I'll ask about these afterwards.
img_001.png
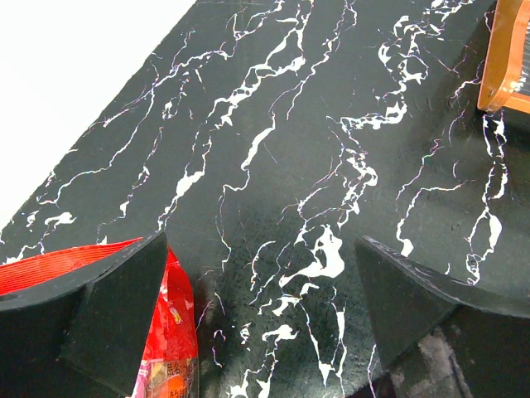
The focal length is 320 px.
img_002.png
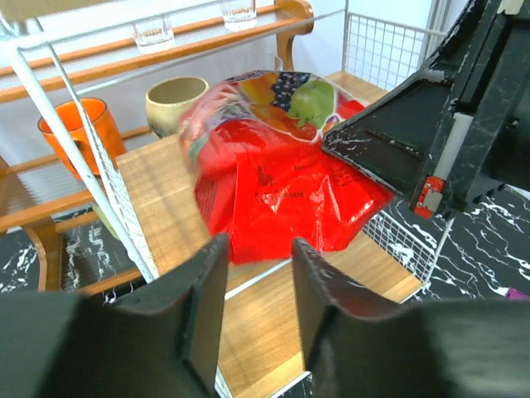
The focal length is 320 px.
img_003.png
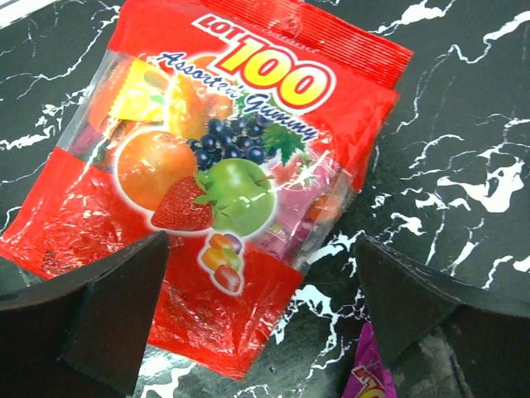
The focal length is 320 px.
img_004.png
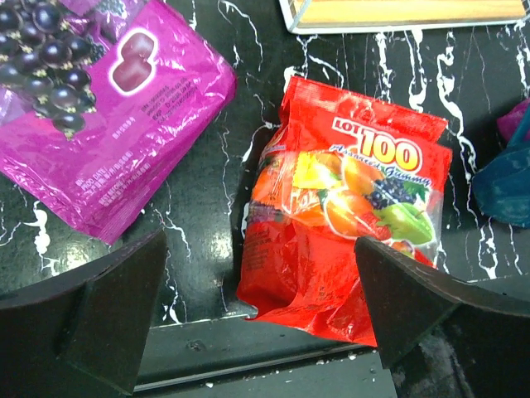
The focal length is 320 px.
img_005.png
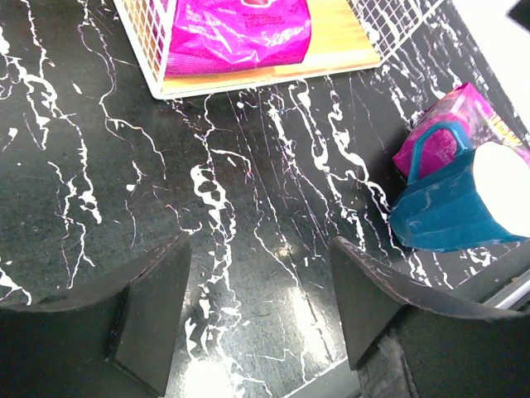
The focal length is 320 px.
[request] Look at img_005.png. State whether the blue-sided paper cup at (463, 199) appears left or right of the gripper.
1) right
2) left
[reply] 1)
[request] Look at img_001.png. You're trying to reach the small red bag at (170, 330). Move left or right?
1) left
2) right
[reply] 1)
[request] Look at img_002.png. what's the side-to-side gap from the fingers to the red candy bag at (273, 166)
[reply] 0.6 cm right
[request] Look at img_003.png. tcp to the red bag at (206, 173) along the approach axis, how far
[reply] 1.9 cm
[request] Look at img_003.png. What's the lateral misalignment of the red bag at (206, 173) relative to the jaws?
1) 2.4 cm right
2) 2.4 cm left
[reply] 2)
